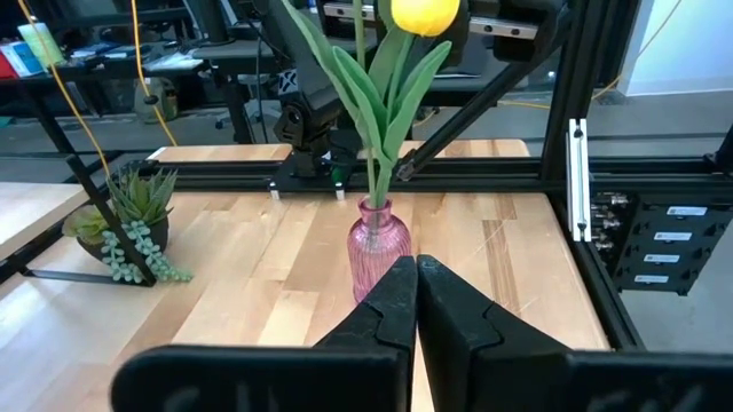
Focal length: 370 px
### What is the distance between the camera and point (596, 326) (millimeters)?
355 millimeters

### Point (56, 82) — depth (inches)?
73.0 inches

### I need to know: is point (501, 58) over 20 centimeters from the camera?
Yes

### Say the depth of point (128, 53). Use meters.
1.902 meters

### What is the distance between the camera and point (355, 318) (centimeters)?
6.7 centimeters

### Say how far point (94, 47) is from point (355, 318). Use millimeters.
2792 millimeters

